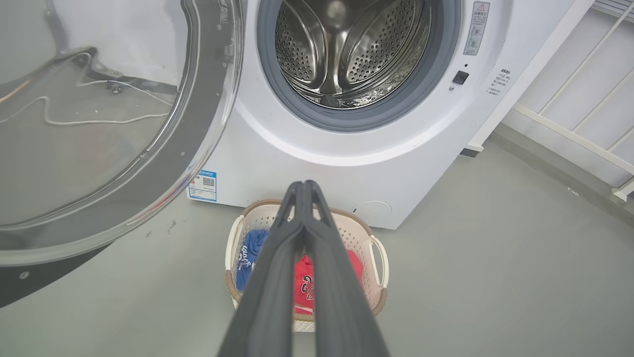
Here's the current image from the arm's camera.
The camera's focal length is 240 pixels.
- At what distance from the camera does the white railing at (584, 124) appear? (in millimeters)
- 1373 millimeters
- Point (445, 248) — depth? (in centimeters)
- 77 centimeters
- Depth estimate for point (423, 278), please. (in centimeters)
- 67 centimeters
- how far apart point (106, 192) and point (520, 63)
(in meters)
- 0.65 meters
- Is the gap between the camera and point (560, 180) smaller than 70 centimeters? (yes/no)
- no
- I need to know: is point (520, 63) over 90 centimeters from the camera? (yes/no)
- no
